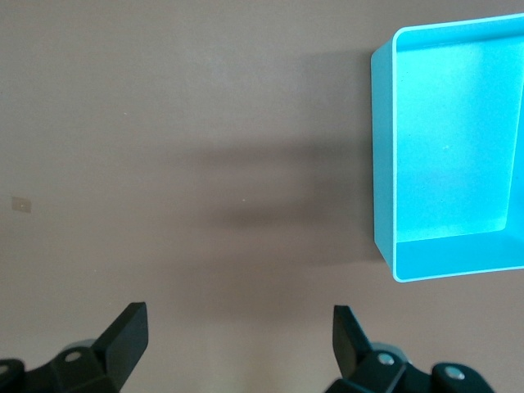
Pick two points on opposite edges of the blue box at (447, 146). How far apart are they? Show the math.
True span ≈ 31.8 cm
Opposite edges: (447, 23), (447, 275)
Span in the image = 275 - 23 = 252 px
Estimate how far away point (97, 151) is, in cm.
47.7
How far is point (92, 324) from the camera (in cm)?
56.4
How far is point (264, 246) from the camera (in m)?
0.53
